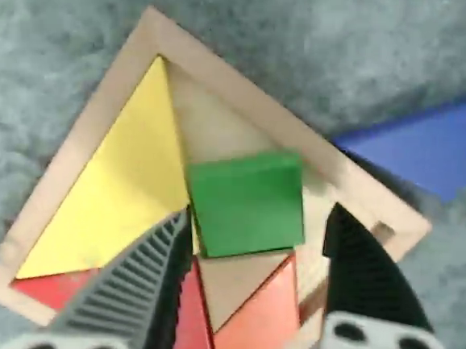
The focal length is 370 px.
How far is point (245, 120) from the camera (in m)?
0.111
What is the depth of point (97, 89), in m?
0.103
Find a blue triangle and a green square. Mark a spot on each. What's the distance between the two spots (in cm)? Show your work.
Blue triangle: at (433, 144), depth ≈ 10.8 cm
Green square: at (247, 205), depth ≈ 11.7 cm
Offset in the image plane ≈ 5.7 cm
Depth offset = 11.7 - 10.8 = 0.9 cm
Total distance = √(offset in the image plane² + depth offset²) = √(5.7² + 0.9²) = 5.8 cm
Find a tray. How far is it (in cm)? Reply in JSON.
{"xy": [231, 88], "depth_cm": 10.3}
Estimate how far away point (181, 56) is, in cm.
9.9
